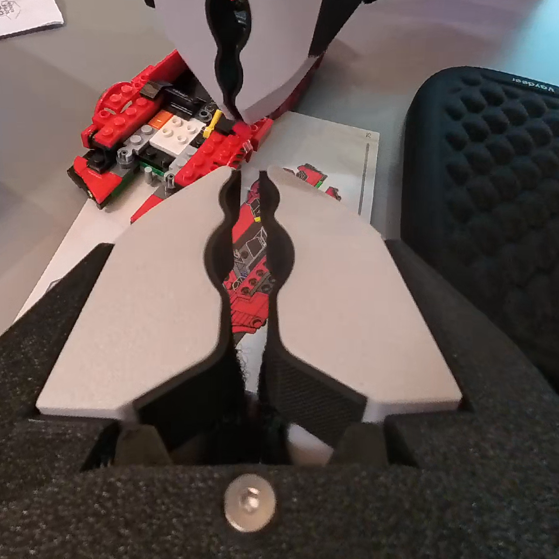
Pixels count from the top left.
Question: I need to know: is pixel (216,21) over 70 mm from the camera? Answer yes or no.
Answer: Yes

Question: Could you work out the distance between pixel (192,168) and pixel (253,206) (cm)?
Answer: About 3.6 cm

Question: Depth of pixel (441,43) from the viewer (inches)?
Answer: About 11.2 in

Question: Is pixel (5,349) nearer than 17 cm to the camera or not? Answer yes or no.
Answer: Yes

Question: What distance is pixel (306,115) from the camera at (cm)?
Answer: About 23.0 cm

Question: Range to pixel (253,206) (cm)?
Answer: About 19.8 cm

